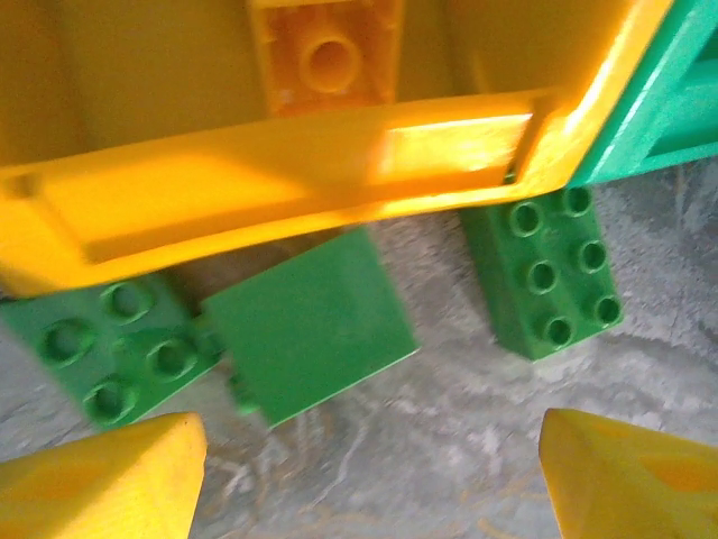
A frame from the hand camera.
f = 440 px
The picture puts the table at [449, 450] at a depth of 13.9cm.
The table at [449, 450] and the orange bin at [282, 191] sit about 10.0cm from each other.
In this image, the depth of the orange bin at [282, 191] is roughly 8.4cm.
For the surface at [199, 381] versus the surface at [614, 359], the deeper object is the surface at [614, 359].
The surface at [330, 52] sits 10.1cm from the camera.
